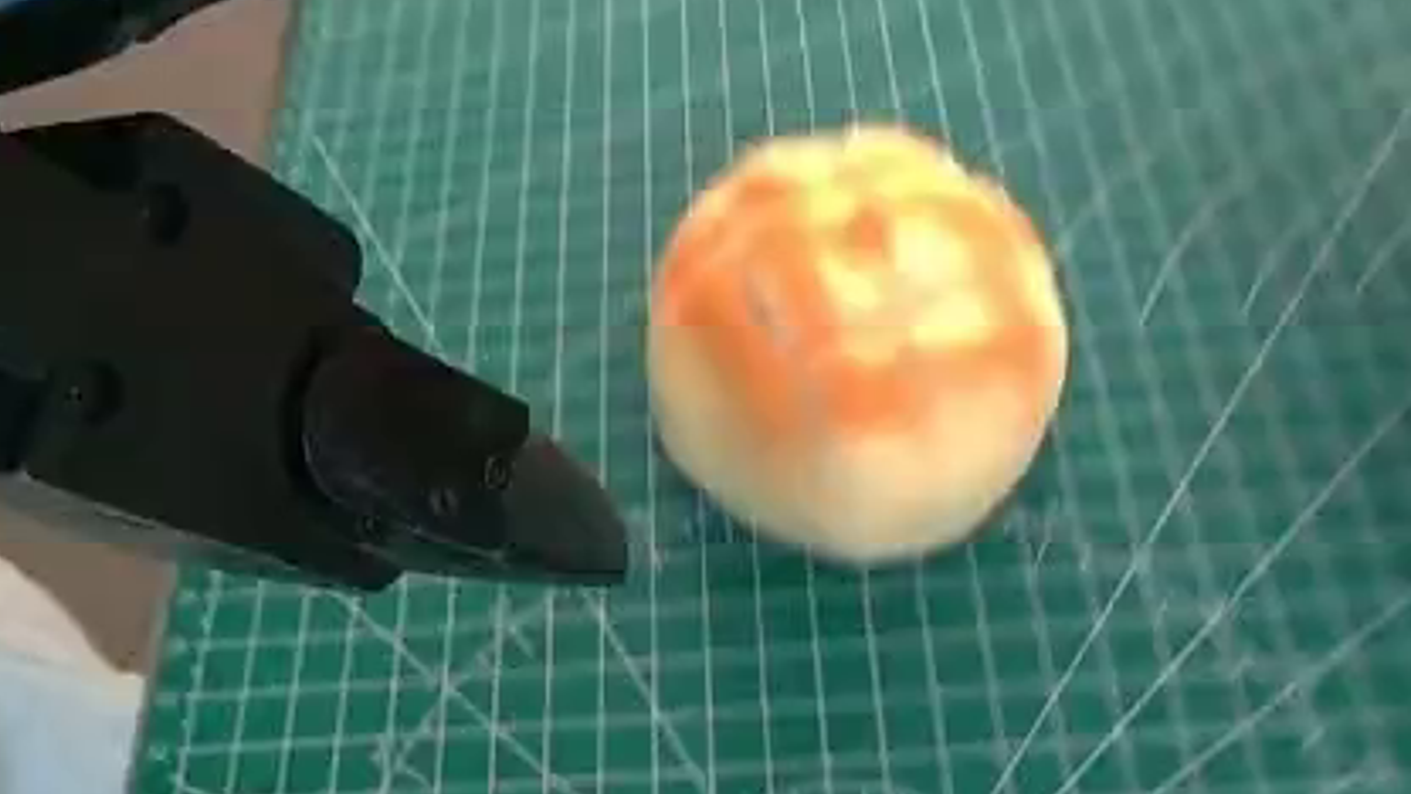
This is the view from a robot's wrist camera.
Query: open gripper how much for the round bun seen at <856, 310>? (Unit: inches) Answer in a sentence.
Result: In reality, the round bun seen at <856, 310> is 2.9in wide.
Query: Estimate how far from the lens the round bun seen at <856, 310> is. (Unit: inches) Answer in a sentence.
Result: From where the picture was taken, the round bun seen at <856, 310> is about 8.7in away.
